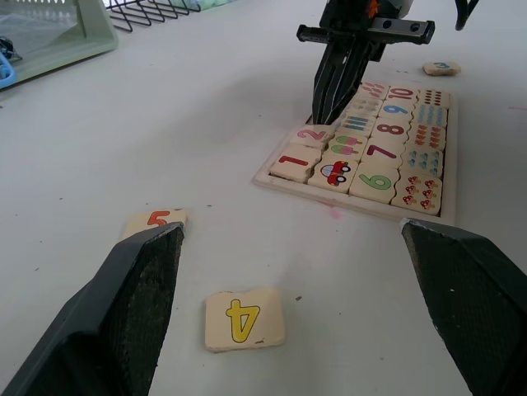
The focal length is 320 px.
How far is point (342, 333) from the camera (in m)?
0.144
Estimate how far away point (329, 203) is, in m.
0.207
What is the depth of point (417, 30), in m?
0.209
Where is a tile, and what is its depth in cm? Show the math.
Pixel: (242, 321)
Edges: (205, 323), (282, 315)
Size in pixels = √((282 - 205)² + (323 - 315)²) = 77 px
True size ≈ 3.5 cm
Distance = focal length × true size / size in pixels = 320 × 3.5 / 77 = 14.5 cm
